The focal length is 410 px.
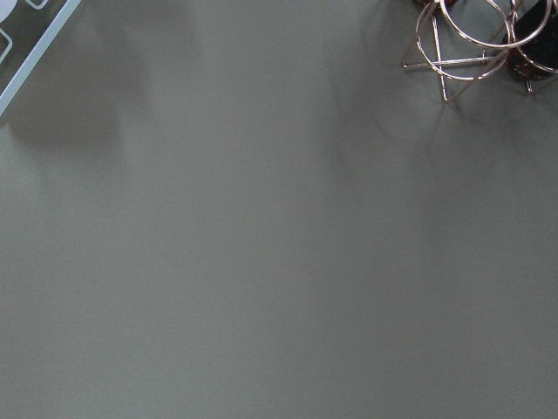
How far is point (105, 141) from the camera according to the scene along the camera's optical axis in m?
0.42

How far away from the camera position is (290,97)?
1.382 ft

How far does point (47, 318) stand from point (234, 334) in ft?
0.61

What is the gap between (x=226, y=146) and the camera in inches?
16.37

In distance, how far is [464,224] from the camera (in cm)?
40.3

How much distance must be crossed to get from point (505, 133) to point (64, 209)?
0.46 metres

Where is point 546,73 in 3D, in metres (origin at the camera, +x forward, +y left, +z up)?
(0.413, -0.273, 0.141)

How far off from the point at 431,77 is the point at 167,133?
279mm

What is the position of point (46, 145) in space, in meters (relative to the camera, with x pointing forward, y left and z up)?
(0.418, 0.240, 0.069)

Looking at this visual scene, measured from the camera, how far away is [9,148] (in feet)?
1.37

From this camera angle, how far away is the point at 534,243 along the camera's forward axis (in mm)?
400

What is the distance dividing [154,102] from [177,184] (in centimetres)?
9.1

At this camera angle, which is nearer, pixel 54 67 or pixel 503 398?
pixel 503 398

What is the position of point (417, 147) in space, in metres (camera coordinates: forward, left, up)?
(0.413, -0.140, 0.066)

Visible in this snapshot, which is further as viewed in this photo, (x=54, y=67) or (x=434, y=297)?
(x=54, y=67)

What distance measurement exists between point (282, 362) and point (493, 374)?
202 mm

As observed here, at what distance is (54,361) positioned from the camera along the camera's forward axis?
0.39 meters

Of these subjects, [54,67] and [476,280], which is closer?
[476,280]

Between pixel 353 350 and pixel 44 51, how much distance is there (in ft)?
1.45

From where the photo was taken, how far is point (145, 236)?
0.41 metres

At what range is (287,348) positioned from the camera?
0.39 meters
